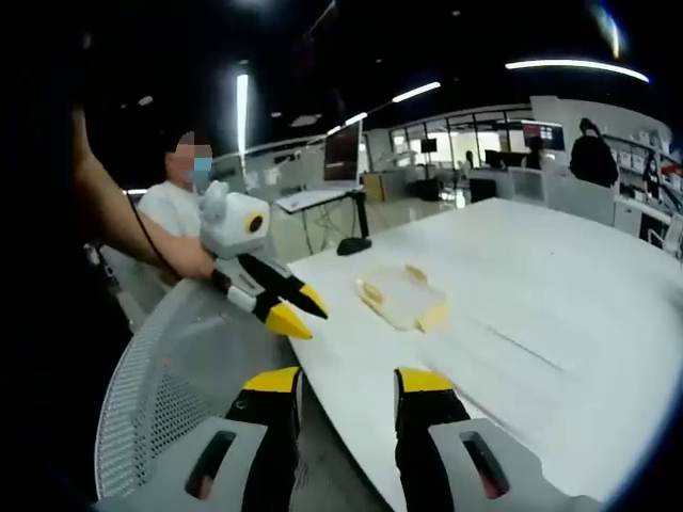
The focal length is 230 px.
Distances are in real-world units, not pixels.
direct distance pixel (210,116)–pixel (489,106)	232.4 inches.
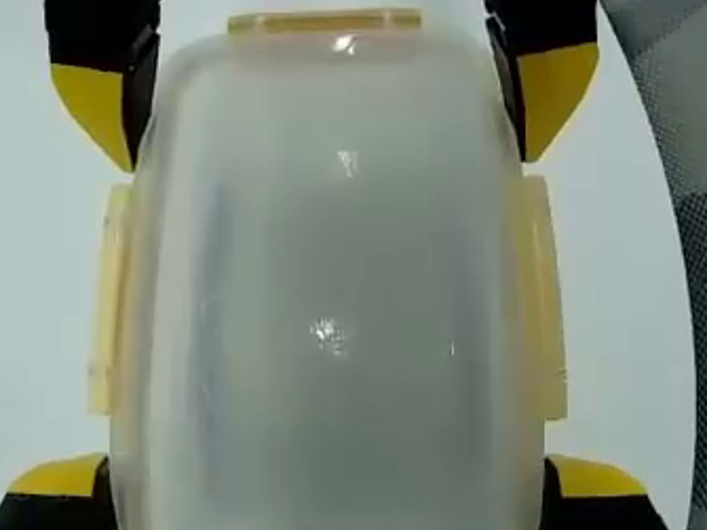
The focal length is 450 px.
direct distance pixel (518,93)–pixel (176,30)	8.3 inches.
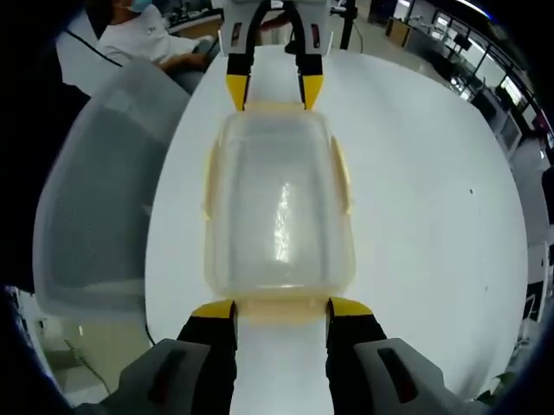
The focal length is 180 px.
direct distance pixel (396,226)–pixel (192,158)	12.2 inches.
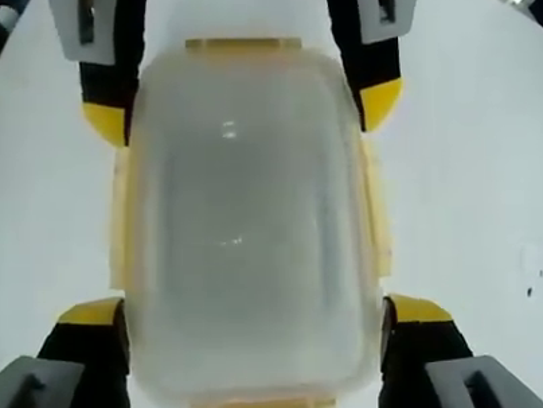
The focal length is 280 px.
direct distance pixel (403,0)–pixel (452,175)	7.4 inches.
